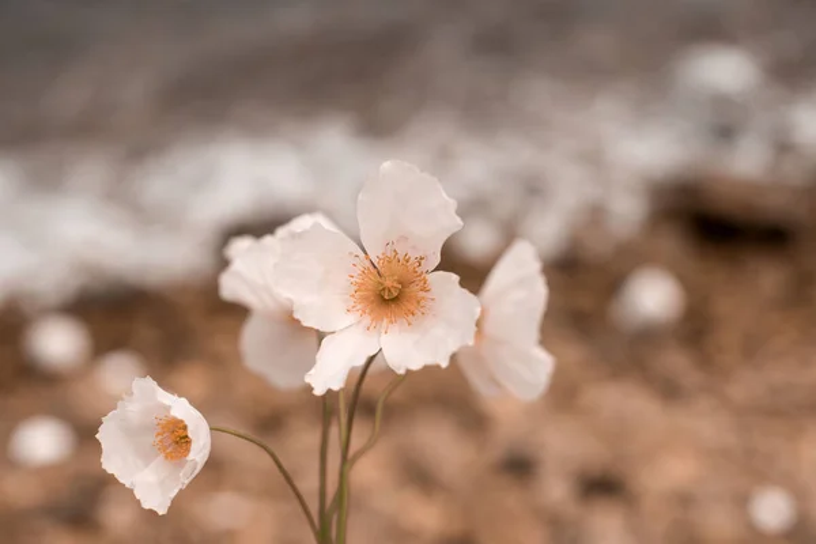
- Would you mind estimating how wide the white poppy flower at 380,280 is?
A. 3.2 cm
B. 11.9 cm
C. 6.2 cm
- C
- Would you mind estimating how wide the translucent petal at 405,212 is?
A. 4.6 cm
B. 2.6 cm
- B
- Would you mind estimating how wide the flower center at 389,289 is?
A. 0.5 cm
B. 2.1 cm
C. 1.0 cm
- B
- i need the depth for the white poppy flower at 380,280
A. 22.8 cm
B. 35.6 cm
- B
